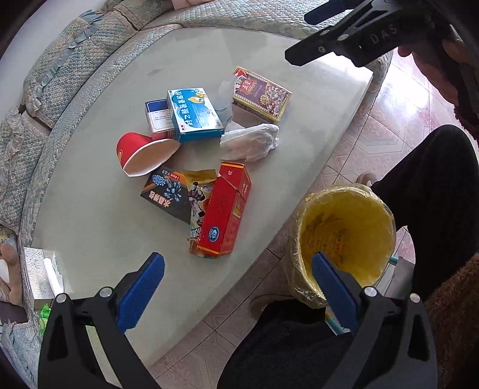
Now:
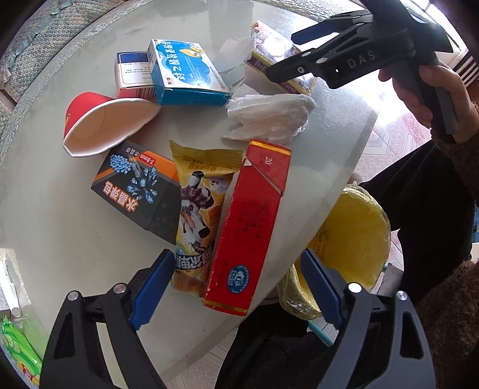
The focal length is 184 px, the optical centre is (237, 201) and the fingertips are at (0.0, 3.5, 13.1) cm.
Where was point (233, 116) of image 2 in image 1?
[224, 146]
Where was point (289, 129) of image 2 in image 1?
[259, 149]
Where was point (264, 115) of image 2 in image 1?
[241, 143]
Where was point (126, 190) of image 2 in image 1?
[163, 195]
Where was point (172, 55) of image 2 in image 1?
[183, 105]
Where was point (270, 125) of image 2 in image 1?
[246, 148]
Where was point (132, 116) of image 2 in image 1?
[164, 150]
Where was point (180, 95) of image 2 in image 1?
[191, 135]
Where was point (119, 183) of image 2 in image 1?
[159, 191]
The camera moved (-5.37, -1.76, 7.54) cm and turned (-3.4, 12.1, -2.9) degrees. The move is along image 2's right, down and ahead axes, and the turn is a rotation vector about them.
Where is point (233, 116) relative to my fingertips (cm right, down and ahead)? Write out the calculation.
In image 1: (224, 146)
Lens distortion: small
With the camera's turn undone = (224, 146) rotated by (3.4, -12.1, 2.9) degrees = (186, 130)
Disparity in x = 186 - 233 = -47 px
Pixels from centre = 186 - 237 = -51 px
Depth = (focal length * move right - pixels from centre * move ahead) / disparity = (184 * (-5.37) - (-51) * 7.54) / (-47) = (-988.08 - (-384.54)) / (-47) = -603.54 / (-47) = 12.8 cm
Right of the camera ~ -0.3 cm
Down from the camera ~ -6.4 cm
From the fingertips = (right, down, depth) - fingertips = (-0.3, -6.4, 12.8) - (0.0, 3.5, 13.1) = (-0.3, -9.9, -0.3) cm
Would the fingertips close on that exact spot? no
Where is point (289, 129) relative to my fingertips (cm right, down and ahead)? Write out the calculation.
In image 1: (259, 149)
Lens distortion: small
With the camera's turn undone = (259, 149) rotated by (3.4, -12.1, 2.9) degrees = (223, 137)
Disparity in x = 223 - 289 = -66 px
Pixels from centre = 223 - 237 = -14 px
Depth = (focal length * move right - pixels from centre * move ahead) / disparity = (184 * (-5.37) - (-14) * 7.54) / (-66) = (-988.08 - (-105.56)) / (-66) = -882.52 / (-66) = 13.4 cm
Right of the camera ~ 4.1 cm
Down from the camera ~ -5.8 cm
From the fingertips = (right, down, depth) - fingertips = (4.1, -5.8, 13.4) - (0.0, 3.5, 13.1) = (4.1, -9.3, 0.3) cm
Would the fingertips close on that exact spot? no
